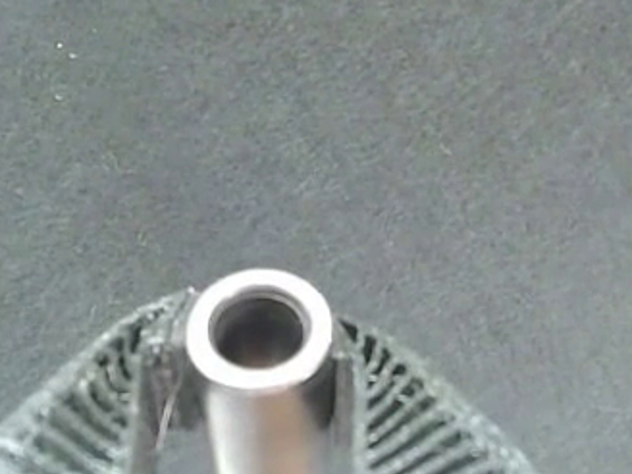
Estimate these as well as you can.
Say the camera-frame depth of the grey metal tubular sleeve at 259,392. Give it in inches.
4.5 in.
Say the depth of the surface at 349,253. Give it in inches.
9.5 in.
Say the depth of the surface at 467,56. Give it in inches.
10.0 in.
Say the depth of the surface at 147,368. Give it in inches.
4.5 in.
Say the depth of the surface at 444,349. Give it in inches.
9.8 in.
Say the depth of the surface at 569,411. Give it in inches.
10.1 in.
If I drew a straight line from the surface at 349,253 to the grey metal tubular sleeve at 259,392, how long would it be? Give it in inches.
5.2 in.
